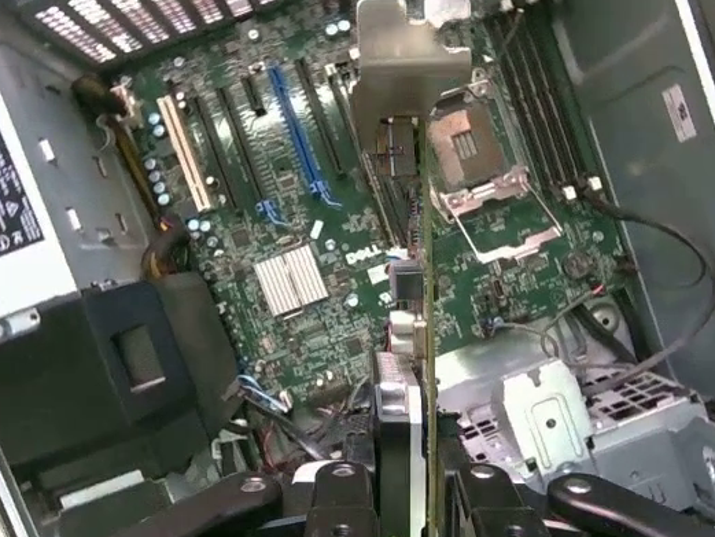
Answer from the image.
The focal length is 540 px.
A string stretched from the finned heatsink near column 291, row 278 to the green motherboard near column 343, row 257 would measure 42 mm.
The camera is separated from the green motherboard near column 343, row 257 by 410 mm.
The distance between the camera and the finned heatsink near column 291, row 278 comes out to 404 mm.
